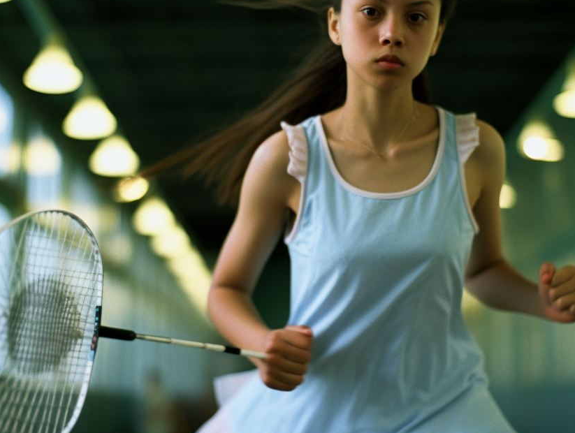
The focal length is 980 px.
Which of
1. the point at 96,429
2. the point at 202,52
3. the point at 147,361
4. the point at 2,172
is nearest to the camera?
the point at 2,172

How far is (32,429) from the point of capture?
1649 mm

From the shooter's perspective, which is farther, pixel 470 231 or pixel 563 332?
pixel 563 332

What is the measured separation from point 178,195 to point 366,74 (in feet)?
59.0

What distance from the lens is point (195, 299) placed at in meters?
29.6

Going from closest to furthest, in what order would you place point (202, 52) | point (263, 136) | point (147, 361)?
point (263, 136) < point (202, 52) < point (147, 361)

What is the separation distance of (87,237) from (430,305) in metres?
0.62

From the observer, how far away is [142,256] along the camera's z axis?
17958mm

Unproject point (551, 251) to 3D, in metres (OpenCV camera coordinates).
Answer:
(2.97, 0.39, 11.00)

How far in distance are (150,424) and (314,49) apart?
44.7 ft

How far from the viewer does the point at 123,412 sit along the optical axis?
15.5m

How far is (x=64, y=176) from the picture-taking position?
1170 centimetres

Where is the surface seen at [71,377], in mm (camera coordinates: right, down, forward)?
(-366, 273, 1679)

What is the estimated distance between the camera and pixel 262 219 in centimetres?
195

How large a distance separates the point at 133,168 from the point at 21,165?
1.48 metres

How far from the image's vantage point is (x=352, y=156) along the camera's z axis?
190 cm

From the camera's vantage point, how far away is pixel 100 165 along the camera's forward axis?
8.90 m

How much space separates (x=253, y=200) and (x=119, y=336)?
0.43 meters

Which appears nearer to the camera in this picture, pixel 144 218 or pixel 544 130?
pixel 544 130

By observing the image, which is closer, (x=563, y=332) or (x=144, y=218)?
(x=563, y=332)

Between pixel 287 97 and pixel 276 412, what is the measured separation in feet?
2.34

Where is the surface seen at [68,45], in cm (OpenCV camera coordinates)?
(-217, -169, 967)

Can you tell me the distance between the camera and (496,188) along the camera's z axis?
198 cm
